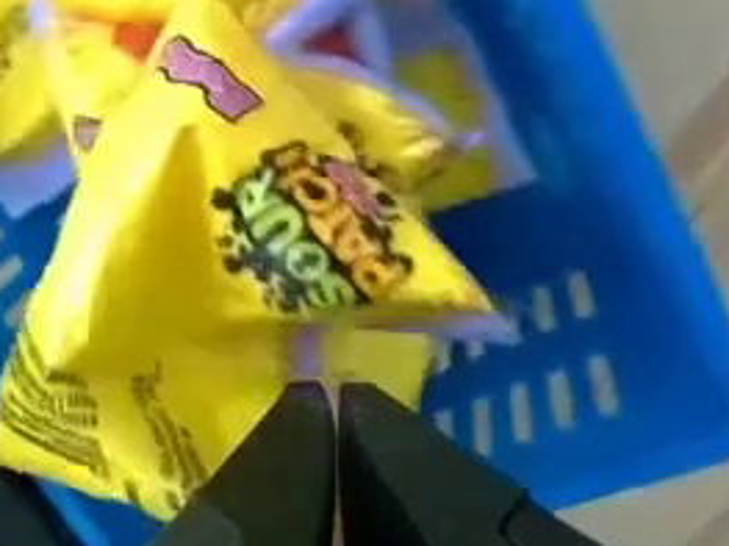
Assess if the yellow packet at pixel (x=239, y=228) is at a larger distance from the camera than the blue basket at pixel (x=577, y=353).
no

